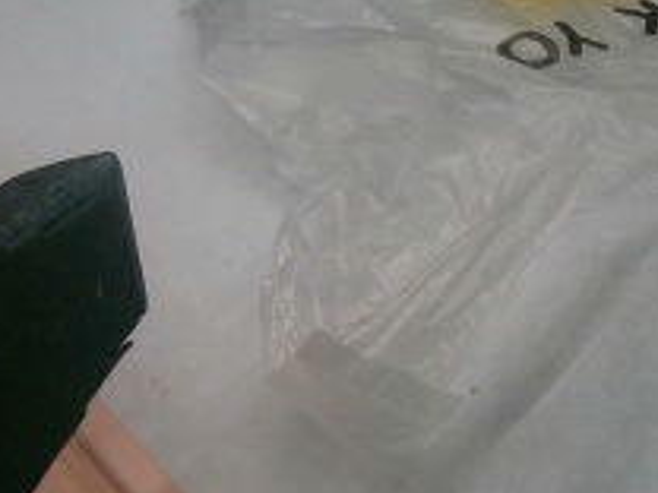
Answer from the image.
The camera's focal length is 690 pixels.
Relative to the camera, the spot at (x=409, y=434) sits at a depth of 19 centimetres.
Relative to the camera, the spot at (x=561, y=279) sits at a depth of 22 centimetres.
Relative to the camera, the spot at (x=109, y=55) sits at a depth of 34 centimetres.
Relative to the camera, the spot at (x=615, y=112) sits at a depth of 28 centimetres.
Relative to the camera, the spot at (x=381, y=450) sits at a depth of 19 centimetres.
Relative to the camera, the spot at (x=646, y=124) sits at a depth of 27 centimetres.
